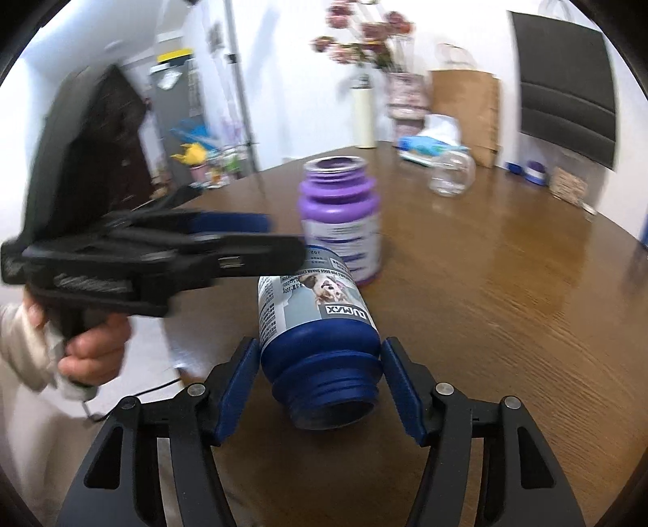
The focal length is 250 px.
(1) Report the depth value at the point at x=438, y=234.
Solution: Roughly 26 centimeters from the viewpoint.
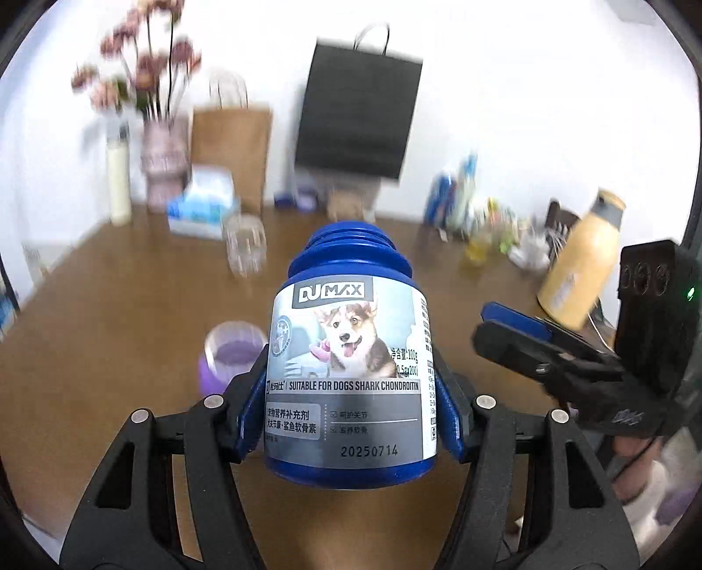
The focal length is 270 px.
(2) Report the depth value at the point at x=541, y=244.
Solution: Roughly 69 centimeters from the viewpoint.
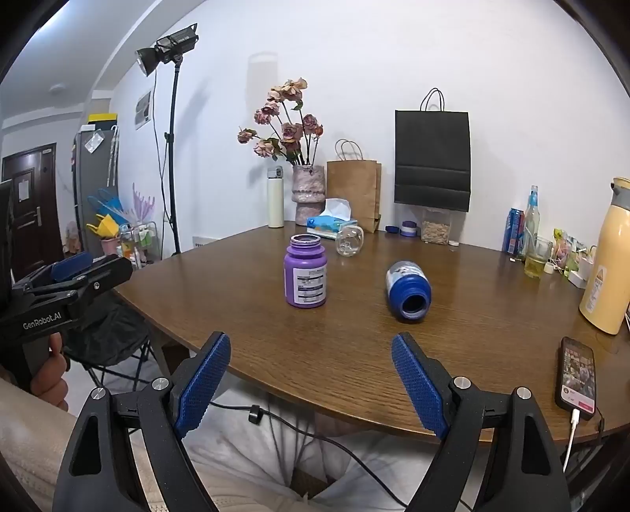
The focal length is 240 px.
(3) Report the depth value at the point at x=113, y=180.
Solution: Roughly 189 centimeters from the viewpoint.
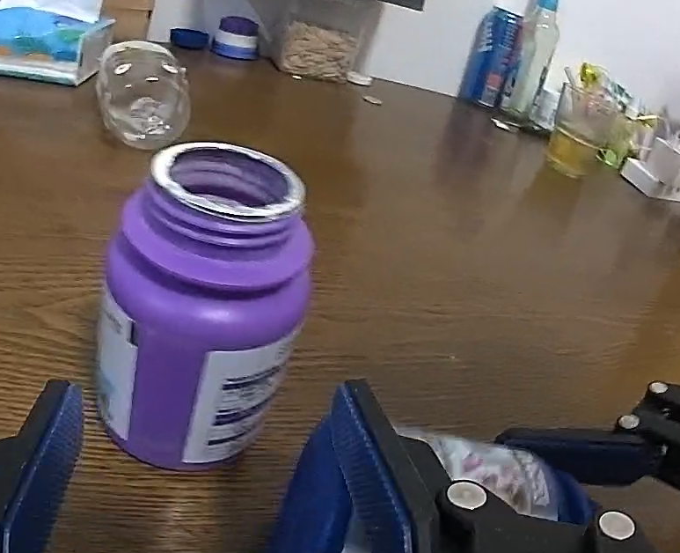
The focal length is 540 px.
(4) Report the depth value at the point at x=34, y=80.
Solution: Roughly 43 centimeters from the viewpoint.
